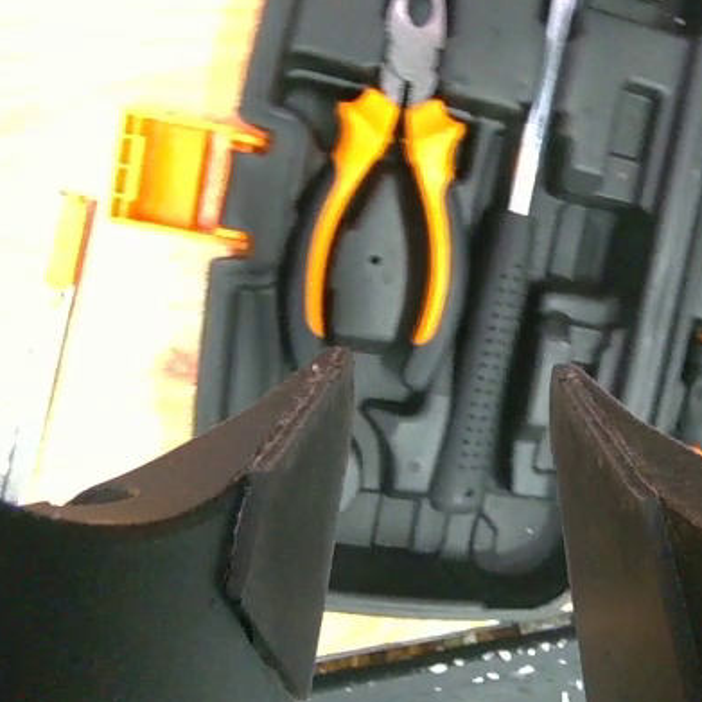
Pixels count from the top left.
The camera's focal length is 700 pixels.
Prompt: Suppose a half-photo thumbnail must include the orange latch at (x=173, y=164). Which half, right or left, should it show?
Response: left

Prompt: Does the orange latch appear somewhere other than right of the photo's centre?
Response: yes

